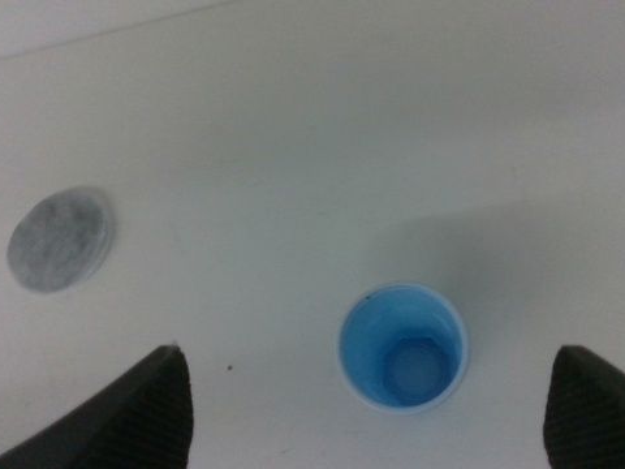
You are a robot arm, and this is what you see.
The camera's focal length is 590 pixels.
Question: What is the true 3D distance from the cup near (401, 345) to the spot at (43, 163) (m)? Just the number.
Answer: 0.373

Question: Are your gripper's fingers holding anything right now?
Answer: No, nothing is held

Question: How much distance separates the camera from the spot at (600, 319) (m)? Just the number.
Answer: 0.359

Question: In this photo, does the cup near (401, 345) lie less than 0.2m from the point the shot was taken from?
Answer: No.

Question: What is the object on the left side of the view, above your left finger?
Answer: A round, flat grey disc

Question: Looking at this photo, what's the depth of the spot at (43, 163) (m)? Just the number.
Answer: 0.545

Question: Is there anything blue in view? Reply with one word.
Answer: Yes

